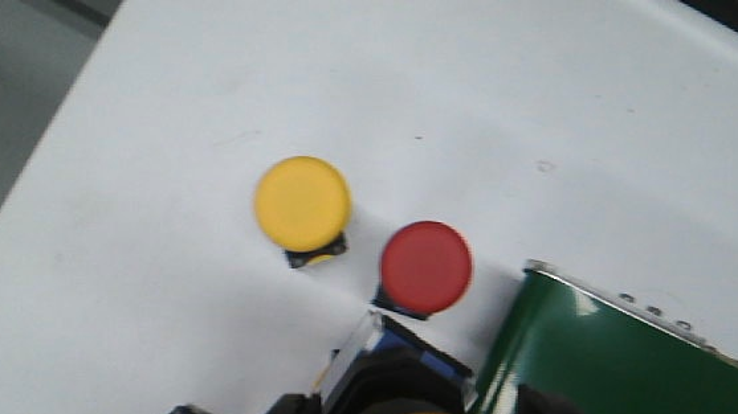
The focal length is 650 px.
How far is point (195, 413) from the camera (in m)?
0.309
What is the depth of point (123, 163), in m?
0.324
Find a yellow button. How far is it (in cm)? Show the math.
Location: (301, 195)
Endpoints: (269, 169), (336, 236)
Apparent span = √((336 − 269)² + (236 − 169)²) = 95 px
Actual span ≈ 3.7 cm
Depth = focal length × actual span / apparent span = 650 × 3.7 / 95 = 25.3 cm
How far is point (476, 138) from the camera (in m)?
0.345
